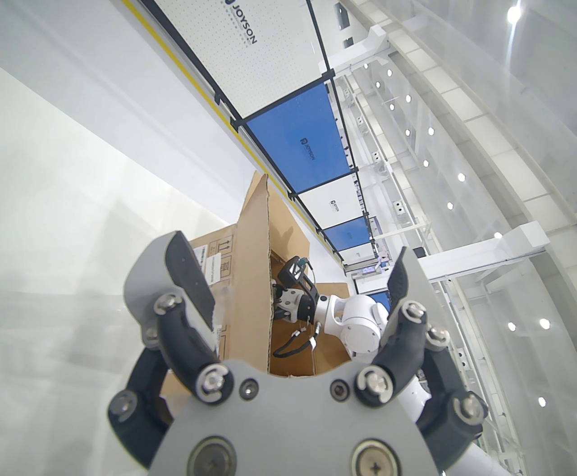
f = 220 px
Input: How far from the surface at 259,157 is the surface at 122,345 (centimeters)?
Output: 284.8 cm
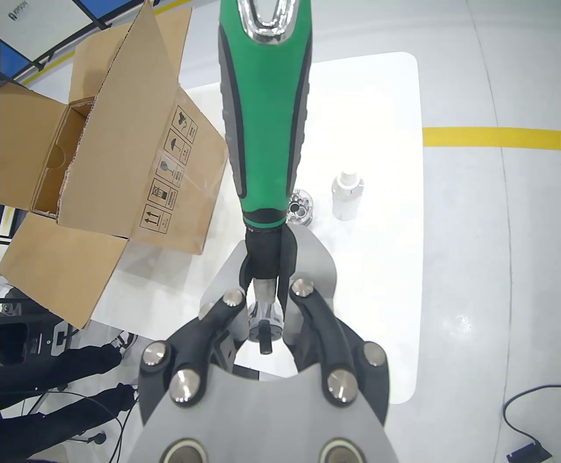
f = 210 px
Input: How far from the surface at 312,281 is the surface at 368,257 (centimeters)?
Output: 27.3 cm
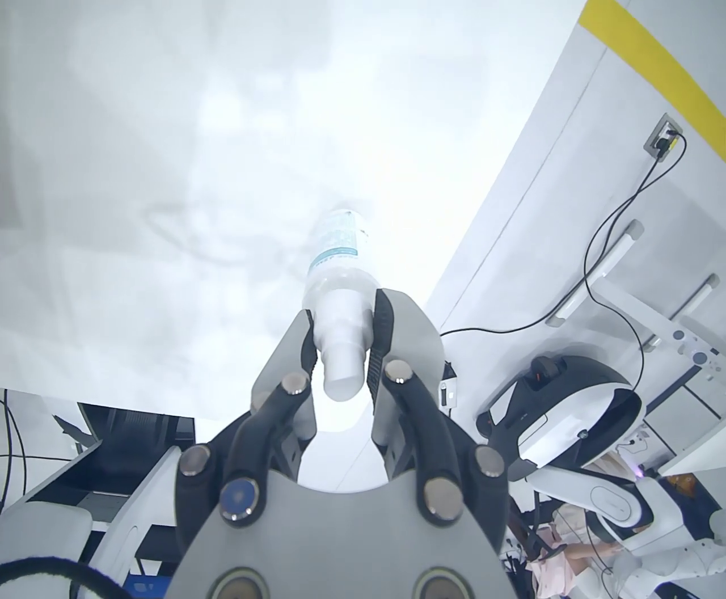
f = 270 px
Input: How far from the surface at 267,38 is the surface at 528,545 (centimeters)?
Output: 194.8 cm
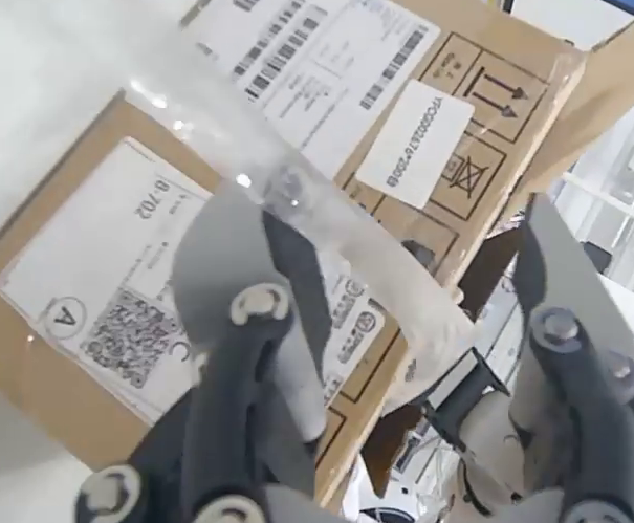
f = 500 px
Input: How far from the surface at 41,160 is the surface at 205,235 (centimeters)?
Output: 12.8 cm
